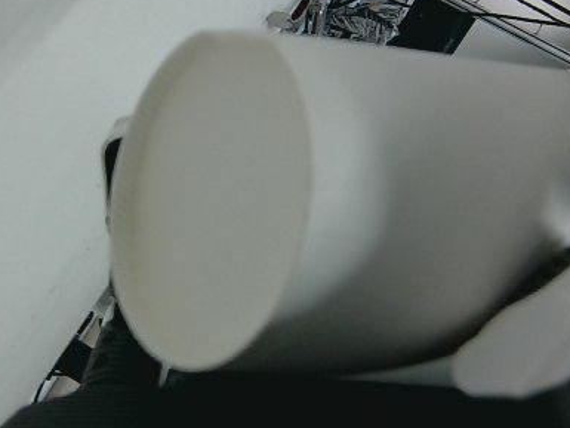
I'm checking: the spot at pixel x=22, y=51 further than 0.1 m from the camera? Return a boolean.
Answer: true
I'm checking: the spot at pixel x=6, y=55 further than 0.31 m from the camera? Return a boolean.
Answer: false
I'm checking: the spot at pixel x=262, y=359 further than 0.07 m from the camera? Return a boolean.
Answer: true
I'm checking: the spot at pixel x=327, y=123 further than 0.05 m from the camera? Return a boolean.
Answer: true
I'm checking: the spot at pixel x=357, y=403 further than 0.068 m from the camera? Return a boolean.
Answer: true
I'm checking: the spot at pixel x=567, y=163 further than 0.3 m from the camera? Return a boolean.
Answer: false
